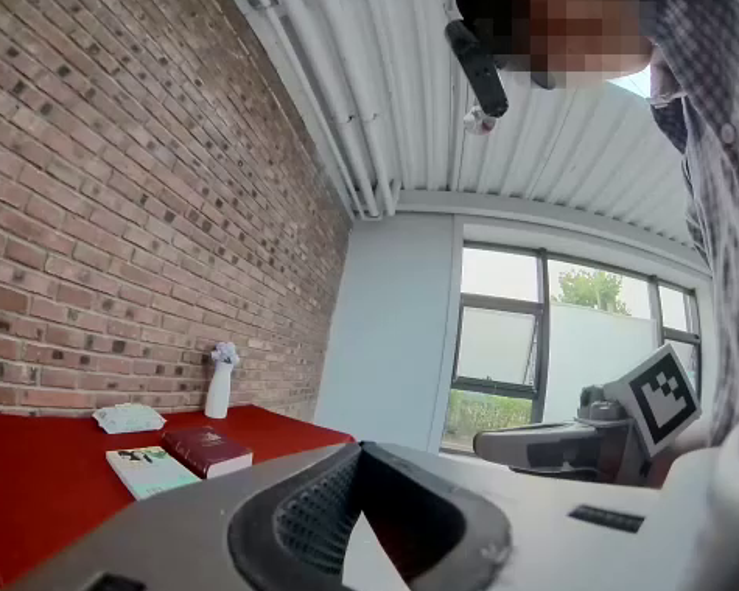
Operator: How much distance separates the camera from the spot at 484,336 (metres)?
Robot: 2.23
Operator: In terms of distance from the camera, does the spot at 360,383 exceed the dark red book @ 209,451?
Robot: Yep
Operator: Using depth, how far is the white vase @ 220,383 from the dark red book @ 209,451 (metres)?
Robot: 0.45
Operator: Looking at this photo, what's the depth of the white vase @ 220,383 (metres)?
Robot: 0.81
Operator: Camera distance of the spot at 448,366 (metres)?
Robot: 1.89
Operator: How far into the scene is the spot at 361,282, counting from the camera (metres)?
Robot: 2.28
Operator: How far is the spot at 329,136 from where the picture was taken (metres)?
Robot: 1.48
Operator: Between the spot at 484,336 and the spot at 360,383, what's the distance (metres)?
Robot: 1.34
